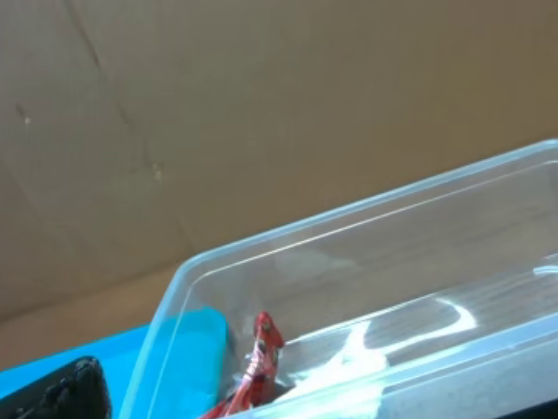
### Is the point at [285, 367] in excess of 20 cm from the lens? Write 1 for yes and 0 for no.
1

### What's the camera depth reading for the point at [544, 255]? I need it in centimetres. Number only.
39.2

### Compute the norm of the vector from the point at [323, 235] to the point at [330, 147]. I need it in centimetres. Number only.
23.0

### Pick the nearer of the point at [330, 147] and the point at [323, 235].
point at [323, 235]

### Estimate how far the point at [447, 28] lies from the point at [277, 241] in the physical scene. I need it in centimetres. Number only.
34.1

### Going by depth from the camera, is the point at [447, 28] the nearer one relative to the point at [274, 413]? Write 1 for yes and 0 for no.
0

### Calculate the distance from the point at [544, 255] to the point at [274, 413]. I need it in centimetres. Number only.
27.5

### How far is the point at [277, 241] from me, looking through this camera? I need it in centimetres. Number only.
40.7

